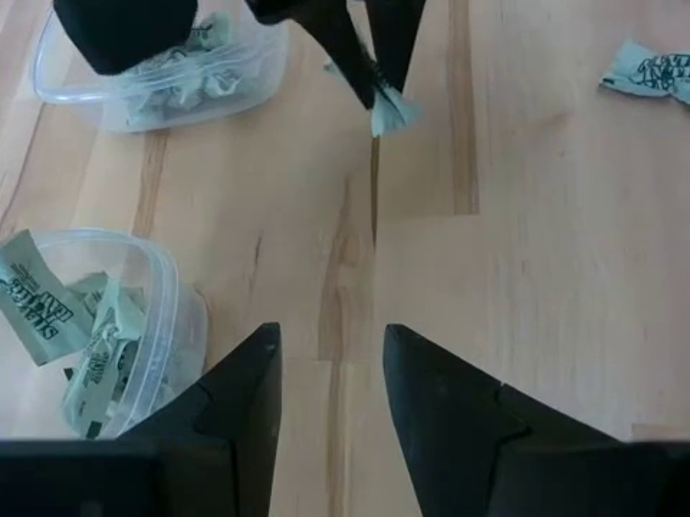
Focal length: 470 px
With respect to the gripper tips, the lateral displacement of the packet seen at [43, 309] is 10.8 centimeters to the left.
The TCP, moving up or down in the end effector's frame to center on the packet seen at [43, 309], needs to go 2.4 centimeters down.
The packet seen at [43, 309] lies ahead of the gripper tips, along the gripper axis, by 6.8 centimeters.
